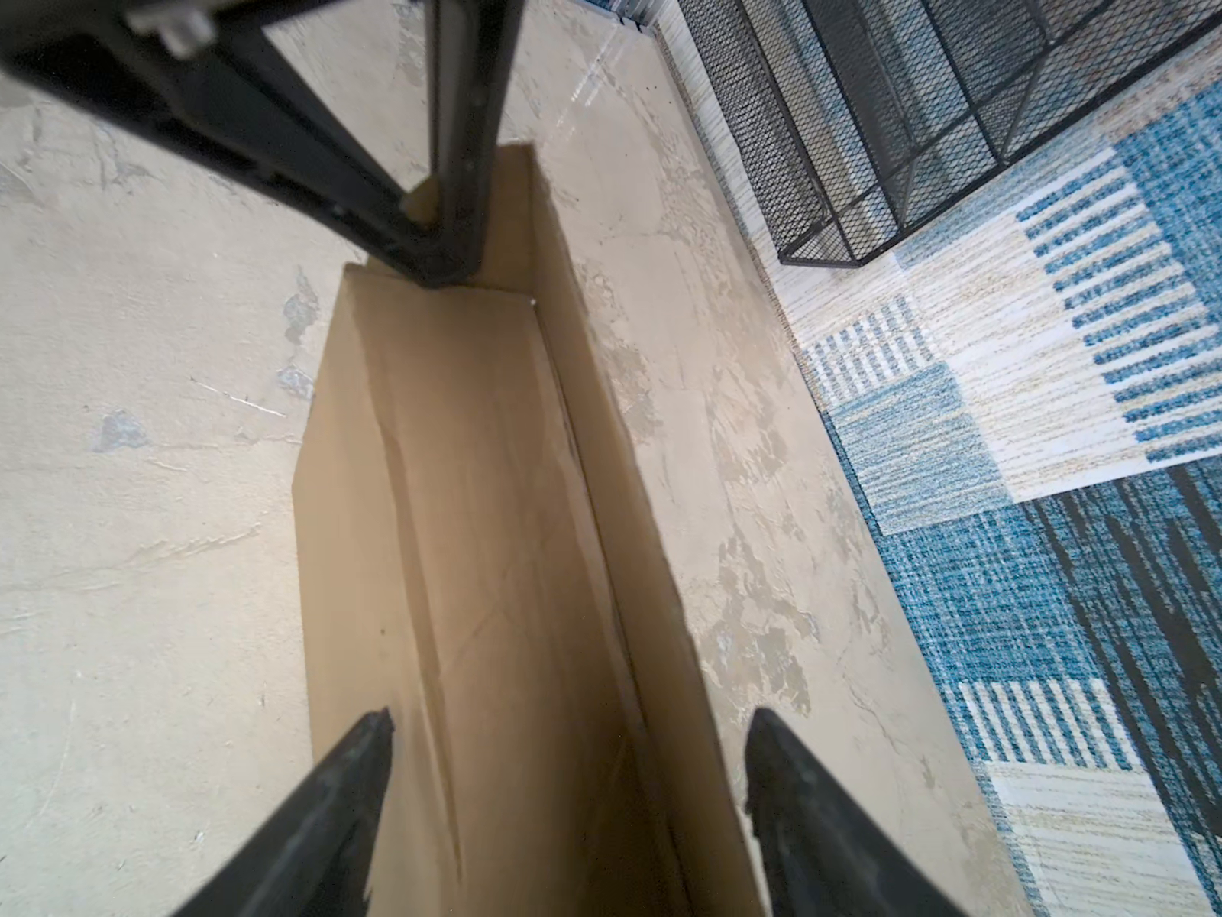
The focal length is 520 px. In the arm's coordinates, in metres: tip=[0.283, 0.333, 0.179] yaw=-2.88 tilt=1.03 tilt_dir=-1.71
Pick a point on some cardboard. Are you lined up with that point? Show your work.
Cardboard: pixel (599, 781)
Where the gripper would land, going straight down: (557, 746)
Gap right in the picture ~ 0.009 m
Gap up in the picture ~ -0.005 m
Picture right, in the arm's axes = (cos(yaw), sin(yaw)) = (cos(-2.88), sin(-2.88)) = (-0.966, -0.259)
Picture up, in the arm's axes = (-sin(yaw), cos(yaw)) = (0.259, -0.966)
Move = gap right * picture right + gap up * picture up = 0.009 * (-0.966, -0.259) + (-0.005) * (0.259, -0.966) = (-0.010, 0.002) m
New position = tip + move = (0.283, 0.333) + (-0.010, 0.002) = (0.273, 0.335) m
Distance to move = sqrt((-0.010)**2 + 0.002**2) = 0.010 m
Lined up (within 0.02 m)? 0.010 < 0.02, so yes
